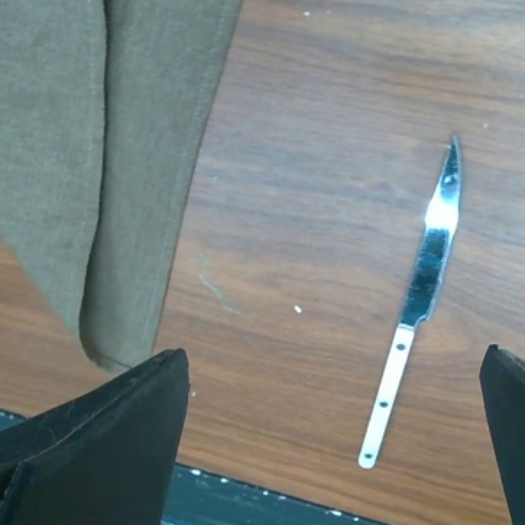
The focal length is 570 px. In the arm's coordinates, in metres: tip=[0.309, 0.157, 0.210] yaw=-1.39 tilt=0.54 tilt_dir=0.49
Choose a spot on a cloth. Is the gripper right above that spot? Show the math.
Cloth: pixel (55, 60)
Spot straight below the gripper: (397, 200)
Error right in the image ≈ -0.205 m
Error up in the image ≈ 0.078 m
Image right, in the arm's axes = (cos(yaw), sin(yaw)) = (cos(-1.39), sin(-1.39)) = (0.180, -0.984)
Image up, in the arm's axes = (-sin(yaw), cos(yaw)) = (0.984, 0.180)
Move = error right · image right + error up · image up = -0.205 · (0.180, -0.984) + 0.078 · (0.984, 0.180) = (0.040, 0.216) m
Goal = tip + move = (0.309, 0.157) + (0.040, 0.216) = (0.349, 0.373) m
Distance to move = √(0.040² + 0.216²) = 0.220 m
Lined up (within 0.02 m)? 0.220 ≥ 0.02, so no
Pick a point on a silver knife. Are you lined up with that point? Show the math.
Silver knife: pixel (440, 219)
Spot straight below the gripper: (397, 200)
Error right in the image ≈ 0.026 m
Error up in the image ≈ -0.010 m
Image right, in the arm's axes = (cos(yaw), sin(yaw)) = (cos(-1.39), sin(-1.39)) = (0.180, -0.984)
Image up, in the arm's axes = (-sin(yaw), cos(yaw)) = (0.984, 0.180)
Move = error right · image right + error up · image up = 0.026 · (0.180, -0.984) + (-0.010) · (0.984, 0.180) = (-0.005, -0.027) m
Goal = tip + move = (0.309, 0.157) + (-0.005, -0.027) = (0.304, 0.130) m
Distance to move = √((-0.005)² + (-0.027)²) = 0.027 m
Lined up (within 0.02 m)? 0.027 ≥ 0.02, so no
